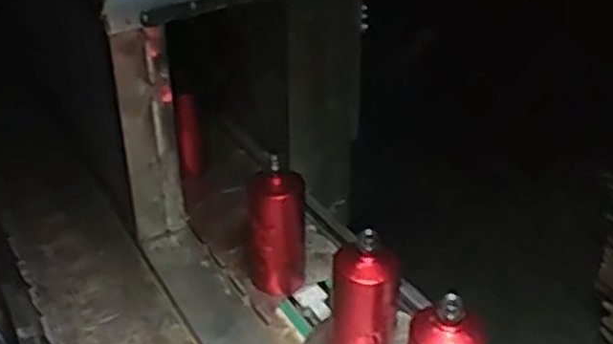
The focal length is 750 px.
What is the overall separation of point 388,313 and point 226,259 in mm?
387

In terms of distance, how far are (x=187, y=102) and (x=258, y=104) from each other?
155 millimetres

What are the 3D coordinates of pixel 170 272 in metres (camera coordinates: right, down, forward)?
(-0.221, 0.164, 1.204)

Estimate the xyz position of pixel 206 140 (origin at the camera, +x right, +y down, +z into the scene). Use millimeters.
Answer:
(-199, -61, 1476)

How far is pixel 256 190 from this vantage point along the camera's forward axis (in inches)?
43.30

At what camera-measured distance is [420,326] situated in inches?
32.80

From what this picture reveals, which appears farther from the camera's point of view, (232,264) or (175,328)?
(232,264)

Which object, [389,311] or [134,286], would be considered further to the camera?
[134,286]

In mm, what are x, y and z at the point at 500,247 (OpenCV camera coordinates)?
(620, 242, 2448)

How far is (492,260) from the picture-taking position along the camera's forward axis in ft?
7.886

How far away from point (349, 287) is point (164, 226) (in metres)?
0.461

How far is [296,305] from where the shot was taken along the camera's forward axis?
1.169 metres

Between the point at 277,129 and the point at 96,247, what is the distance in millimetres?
452

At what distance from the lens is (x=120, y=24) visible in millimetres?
1061

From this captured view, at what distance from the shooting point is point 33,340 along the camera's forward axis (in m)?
1.045

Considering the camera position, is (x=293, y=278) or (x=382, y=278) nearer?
(x=382, y=278)

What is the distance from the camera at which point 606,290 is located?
74.05 inches

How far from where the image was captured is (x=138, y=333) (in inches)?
42.47

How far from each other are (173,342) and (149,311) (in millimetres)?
79

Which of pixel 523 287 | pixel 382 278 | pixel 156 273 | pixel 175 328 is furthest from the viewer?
pixel 523 287

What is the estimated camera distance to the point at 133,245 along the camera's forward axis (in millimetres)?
1258

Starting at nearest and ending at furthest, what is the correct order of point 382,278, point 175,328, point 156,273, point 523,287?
point 382,278
point 175,328
point 156,273
point 523,287

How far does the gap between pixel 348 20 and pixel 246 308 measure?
0.520 m
